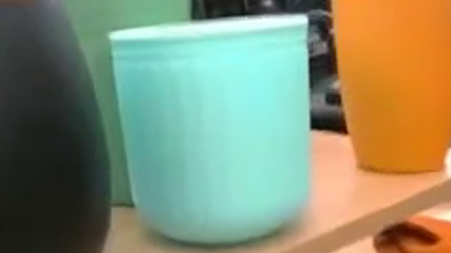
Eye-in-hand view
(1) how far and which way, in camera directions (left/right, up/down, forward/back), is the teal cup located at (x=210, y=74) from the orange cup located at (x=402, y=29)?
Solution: Left 10.1 cm, down 4.5 cm, back 9.1 cm.
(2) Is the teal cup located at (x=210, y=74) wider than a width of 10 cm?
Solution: No.
